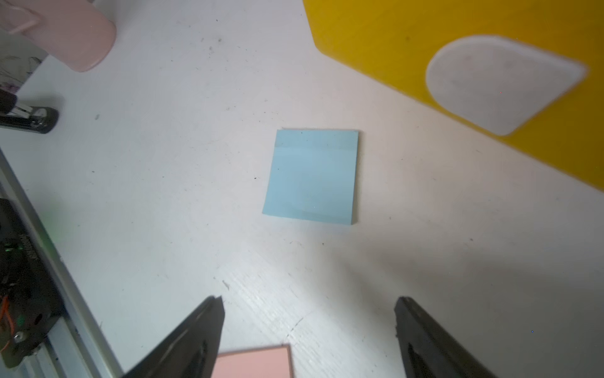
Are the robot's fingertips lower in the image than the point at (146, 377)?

no

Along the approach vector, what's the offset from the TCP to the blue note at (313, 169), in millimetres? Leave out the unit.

115

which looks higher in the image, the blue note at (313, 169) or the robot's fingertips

the blue note at (313, 169)

